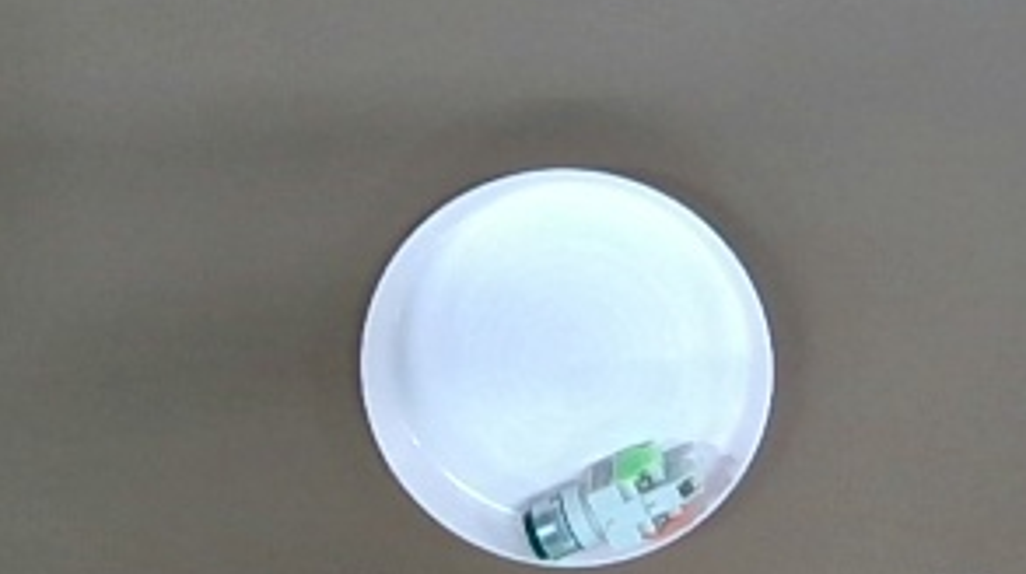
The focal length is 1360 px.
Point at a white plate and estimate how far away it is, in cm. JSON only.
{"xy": [565, 320], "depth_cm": 61.7}
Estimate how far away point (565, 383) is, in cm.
62.2
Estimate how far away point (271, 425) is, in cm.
63.2
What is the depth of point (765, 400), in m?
0.608
